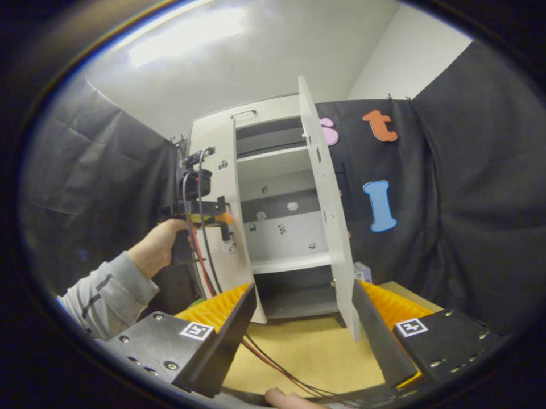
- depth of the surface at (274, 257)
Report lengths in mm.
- It's roughly 826 mm from the lens.
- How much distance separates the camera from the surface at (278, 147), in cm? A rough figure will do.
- The depth is 81 cm.
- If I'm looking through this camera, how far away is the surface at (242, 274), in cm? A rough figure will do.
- Roughly 48 cm.
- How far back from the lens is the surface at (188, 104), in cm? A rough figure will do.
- Somewhere near 163 cm.
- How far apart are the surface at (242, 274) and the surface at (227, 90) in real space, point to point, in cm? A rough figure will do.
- Roughly 205 cm.
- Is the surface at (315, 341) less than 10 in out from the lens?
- no
